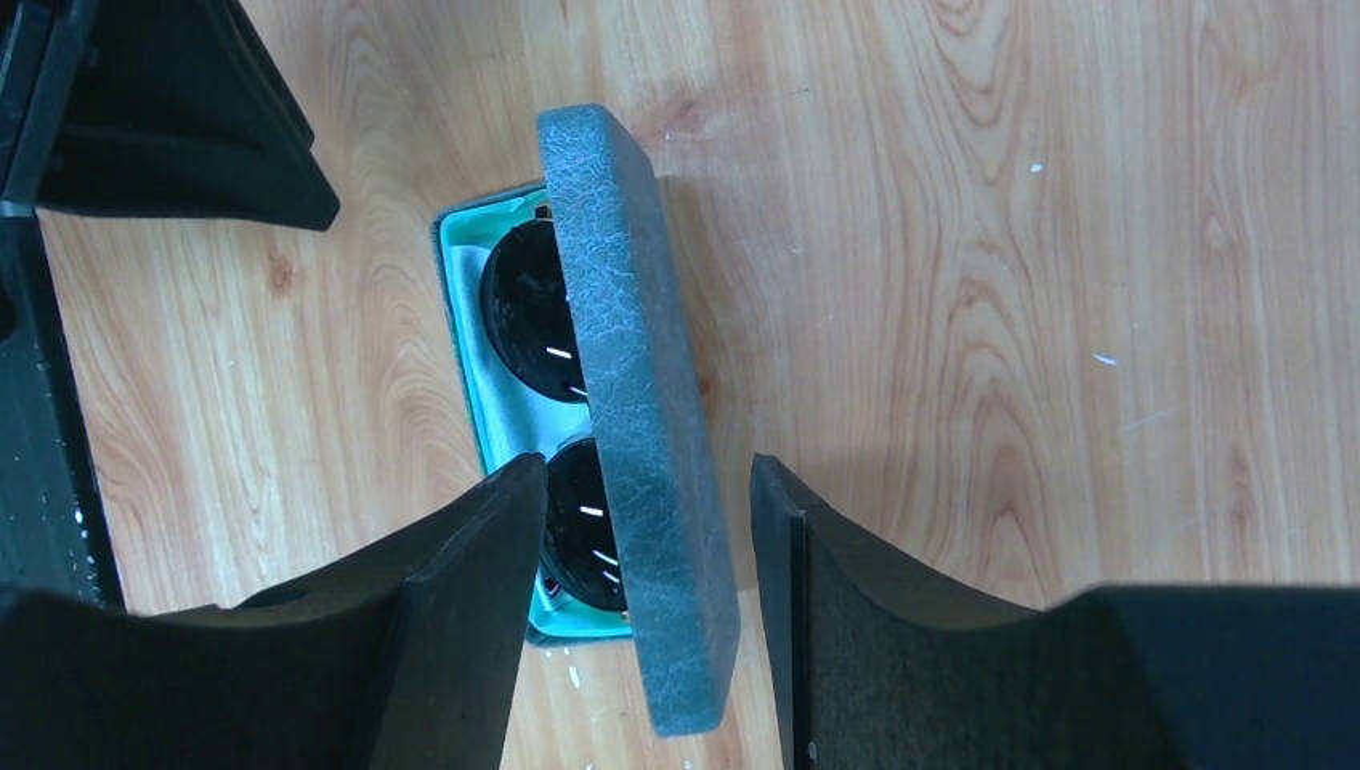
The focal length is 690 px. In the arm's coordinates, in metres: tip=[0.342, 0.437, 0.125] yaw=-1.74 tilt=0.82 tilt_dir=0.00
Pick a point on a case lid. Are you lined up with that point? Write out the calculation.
Case lid: at (597, 167)
Spot straight below the gripper: (660, 459)
Offset right in the picture: about -0.015 m
Offset up in the picture: about 0.068 m
Picture right, in the arm's axes = (cos(yaw), sin(yaw)) = (cos(-1.74), sin(-1.74)) = (-0.168, -0.986)
Picture up, in the arm's axes = (-sin(yaw), cos(yaw)) = (0.986, -0.168)
Move = offset right * picture right + offset up * picture up = -0.015 * (-0.168, -0.986) + 0.068 * (0.986, -0.168) = (0.070, 0.003) m
New position = tip + move = (0.342, 0.437) + (0.070, 0.003) = (0.412, 0.440) m
Length of the move = sqrt(0.070^2 + 0.003^2) = 0.070 m
Lined up (within 0.02 m)? 0.070 >= 0.02, so no
